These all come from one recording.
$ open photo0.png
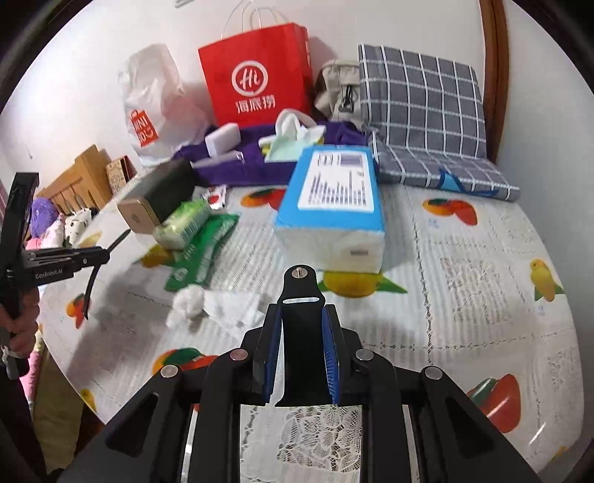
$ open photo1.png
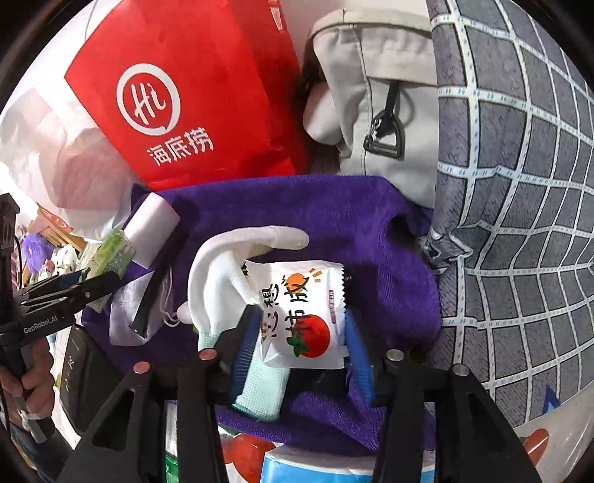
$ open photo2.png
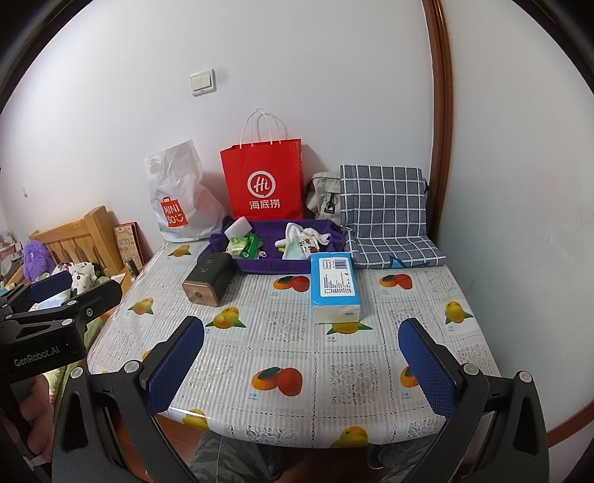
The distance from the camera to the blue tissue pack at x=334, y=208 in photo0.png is 183 mm.
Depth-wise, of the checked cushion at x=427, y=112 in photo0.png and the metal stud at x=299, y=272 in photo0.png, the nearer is the metal stud.
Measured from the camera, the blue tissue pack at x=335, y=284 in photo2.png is 432 mm away.
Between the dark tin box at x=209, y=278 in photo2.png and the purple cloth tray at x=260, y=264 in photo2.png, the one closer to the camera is the dark tin box.
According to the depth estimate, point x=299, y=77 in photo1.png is 188 mm from the camera.
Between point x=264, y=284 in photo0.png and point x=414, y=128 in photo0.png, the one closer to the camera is point x=264, y=284 in photo0.png.
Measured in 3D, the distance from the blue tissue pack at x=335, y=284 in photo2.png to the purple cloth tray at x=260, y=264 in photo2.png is 202 mm.
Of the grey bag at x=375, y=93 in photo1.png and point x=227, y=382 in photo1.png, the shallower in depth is point x=227, y=382 in photo1.png.
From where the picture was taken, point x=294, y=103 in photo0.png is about 414 mm away.
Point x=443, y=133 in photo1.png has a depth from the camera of 92 mm.
